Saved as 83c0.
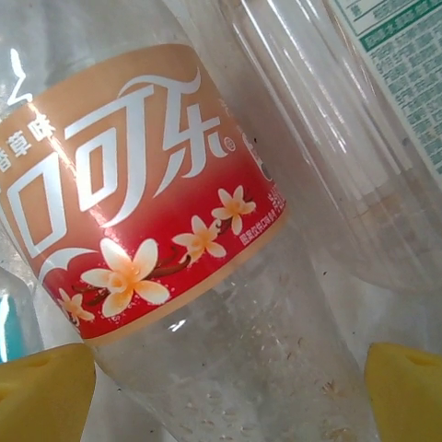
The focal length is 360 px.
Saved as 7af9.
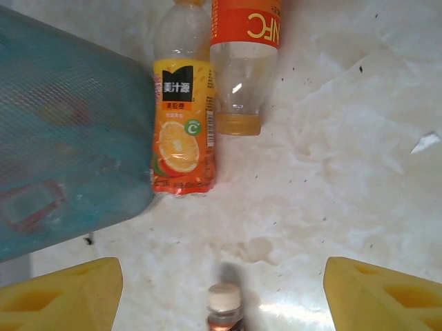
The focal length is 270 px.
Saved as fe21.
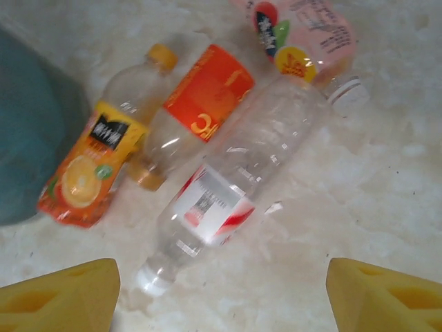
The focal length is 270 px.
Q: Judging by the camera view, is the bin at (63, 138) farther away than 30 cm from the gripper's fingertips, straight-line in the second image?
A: no
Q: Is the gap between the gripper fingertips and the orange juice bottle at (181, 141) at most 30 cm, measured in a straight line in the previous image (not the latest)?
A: yes
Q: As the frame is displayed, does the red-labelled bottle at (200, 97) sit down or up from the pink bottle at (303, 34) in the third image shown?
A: down
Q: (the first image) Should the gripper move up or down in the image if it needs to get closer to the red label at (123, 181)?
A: up
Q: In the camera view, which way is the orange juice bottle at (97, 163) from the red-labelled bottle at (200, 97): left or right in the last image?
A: left
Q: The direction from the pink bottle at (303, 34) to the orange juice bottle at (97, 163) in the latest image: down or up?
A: down
